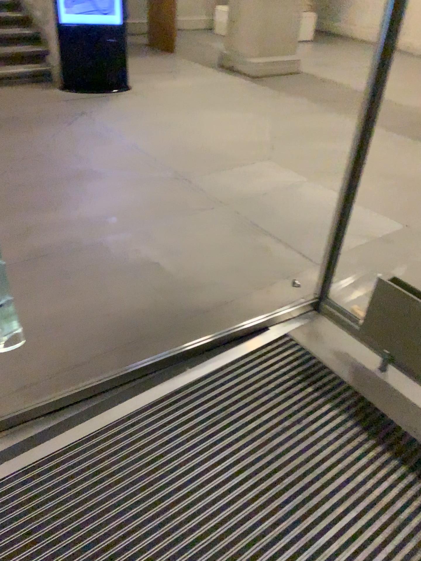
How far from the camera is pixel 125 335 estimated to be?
6.63 ft

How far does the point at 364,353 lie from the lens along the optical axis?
6.57 ft

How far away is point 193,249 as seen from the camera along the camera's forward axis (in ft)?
8.65

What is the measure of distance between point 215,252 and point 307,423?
120cm

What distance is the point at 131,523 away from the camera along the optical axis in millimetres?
1363

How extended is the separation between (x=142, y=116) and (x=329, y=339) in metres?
3.39

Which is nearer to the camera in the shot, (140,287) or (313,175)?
(140,287)

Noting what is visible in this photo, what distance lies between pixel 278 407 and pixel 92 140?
3052 millimetres

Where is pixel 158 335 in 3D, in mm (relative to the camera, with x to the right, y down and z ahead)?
(-227, 267, 2033)

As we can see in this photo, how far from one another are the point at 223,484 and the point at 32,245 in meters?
1.70

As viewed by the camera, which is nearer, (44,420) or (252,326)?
(44,420)

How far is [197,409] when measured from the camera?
171 centimetres

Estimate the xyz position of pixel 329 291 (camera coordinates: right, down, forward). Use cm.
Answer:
(60, 9, 235)

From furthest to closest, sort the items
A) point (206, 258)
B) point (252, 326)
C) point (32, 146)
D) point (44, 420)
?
point (32, 146) > point (206, 258) > point (252, 326) > point (44, 420)

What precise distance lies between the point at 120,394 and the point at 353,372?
3.09ft

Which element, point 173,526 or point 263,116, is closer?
point 173,526

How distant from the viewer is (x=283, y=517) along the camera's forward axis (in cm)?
141

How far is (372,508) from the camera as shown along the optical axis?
145 centimetres

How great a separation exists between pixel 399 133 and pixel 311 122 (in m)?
0.88

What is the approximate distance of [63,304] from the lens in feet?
7.06

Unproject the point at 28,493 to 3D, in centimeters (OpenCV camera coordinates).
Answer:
(-55, 67, 141)

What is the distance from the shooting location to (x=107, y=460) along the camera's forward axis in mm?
1520

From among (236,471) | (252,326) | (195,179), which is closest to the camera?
(236,471)
